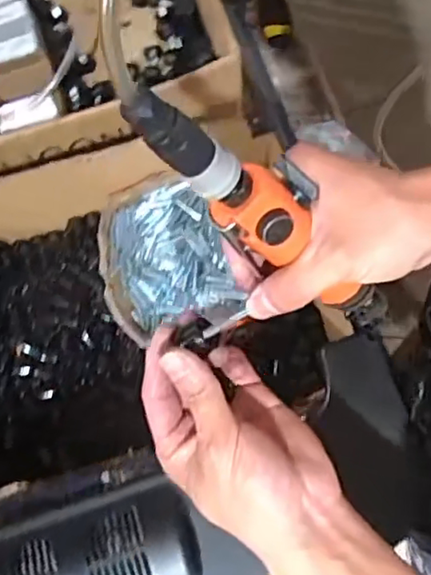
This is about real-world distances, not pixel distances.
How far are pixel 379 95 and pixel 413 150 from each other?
7.37 inches

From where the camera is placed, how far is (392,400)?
539mm

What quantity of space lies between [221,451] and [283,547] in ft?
0.194

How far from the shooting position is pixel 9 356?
2.474ft

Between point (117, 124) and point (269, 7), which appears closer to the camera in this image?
point (117, 124)

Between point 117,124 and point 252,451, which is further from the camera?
point 117,124

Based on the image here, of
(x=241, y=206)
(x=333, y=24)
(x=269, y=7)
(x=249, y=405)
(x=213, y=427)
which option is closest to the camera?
(x=241, y=206)

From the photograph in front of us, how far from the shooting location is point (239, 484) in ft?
1.113

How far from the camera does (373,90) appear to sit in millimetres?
1648

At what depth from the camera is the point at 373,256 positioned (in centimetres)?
32.0

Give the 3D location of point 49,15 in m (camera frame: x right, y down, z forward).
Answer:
(-0.249, -0.408, 0.895)

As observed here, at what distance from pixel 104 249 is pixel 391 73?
1.327 metres

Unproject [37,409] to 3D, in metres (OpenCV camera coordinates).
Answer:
(-0.206, 0.140, 0.737)

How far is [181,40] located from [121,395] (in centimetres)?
47.6

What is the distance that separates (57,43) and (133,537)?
682mm

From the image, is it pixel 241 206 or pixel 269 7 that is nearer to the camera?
pixel 241 206

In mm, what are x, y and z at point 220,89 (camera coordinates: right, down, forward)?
(6, -232, 710)

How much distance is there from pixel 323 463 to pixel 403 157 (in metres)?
1.481

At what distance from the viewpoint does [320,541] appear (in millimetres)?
345

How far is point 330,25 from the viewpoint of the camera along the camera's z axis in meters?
1.724

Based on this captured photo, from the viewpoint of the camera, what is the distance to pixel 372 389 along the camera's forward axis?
0.545m

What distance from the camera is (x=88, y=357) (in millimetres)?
744

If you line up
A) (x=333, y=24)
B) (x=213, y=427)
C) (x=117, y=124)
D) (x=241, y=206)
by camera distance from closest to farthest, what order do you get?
(x=241, y=206)
(x=213, y=427)
(x=117, y=124)
(x=333, y=24)
